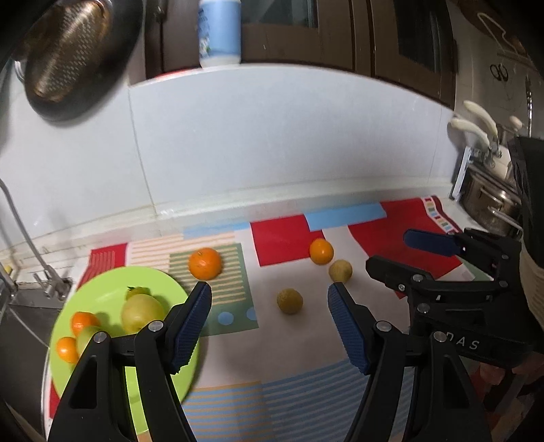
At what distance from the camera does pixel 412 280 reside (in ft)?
0.325

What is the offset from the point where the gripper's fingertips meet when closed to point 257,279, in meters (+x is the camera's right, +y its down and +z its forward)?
(-0.015, 0.024, 0.120)

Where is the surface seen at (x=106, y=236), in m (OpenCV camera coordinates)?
(-0.278, 0.010, 0.277)

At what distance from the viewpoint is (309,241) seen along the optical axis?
29.8cm

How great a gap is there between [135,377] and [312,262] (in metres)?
0.254

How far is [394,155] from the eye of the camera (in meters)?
0.337

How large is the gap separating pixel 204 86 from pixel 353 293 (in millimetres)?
318

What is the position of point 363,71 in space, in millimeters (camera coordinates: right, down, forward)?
(182, -309, 286)

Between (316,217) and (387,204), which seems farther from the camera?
(387,204)

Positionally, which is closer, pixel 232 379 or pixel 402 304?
pixel 232 379

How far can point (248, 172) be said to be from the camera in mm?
301

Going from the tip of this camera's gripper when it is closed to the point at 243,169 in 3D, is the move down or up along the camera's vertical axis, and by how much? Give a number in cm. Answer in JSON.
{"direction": "up", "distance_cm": 12.5}

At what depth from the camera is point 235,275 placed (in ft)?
0.837

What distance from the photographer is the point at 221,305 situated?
219mm

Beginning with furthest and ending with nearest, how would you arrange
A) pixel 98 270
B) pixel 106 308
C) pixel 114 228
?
pixel 114 228
pixel 98 270
pixel 106 308

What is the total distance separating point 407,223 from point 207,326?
358mm

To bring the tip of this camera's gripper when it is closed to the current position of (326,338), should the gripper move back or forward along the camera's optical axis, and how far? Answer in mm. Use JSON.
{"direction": "forward", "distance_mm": 53}

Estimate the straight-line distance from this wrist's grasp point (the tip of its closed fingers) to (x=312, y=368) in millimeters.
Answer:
103

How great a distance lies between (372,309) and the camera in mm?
205

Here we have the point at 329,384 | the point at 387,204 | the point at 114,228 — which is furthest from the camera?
the point at 387,204

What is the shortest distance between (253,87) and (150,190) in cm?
20.8

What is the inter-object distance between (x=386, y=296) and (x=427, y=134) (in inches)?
14.44

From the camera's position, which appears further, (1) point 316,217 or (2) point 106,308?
(1) point 316,217

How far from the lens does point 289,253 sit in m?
0.282

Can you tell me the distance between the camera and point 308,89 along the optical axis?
0.795ft

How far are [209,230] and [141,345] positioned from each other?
257 mm

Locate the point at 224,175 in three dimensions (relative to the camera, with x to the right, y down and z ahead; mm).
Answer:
(-66, -81, 295)
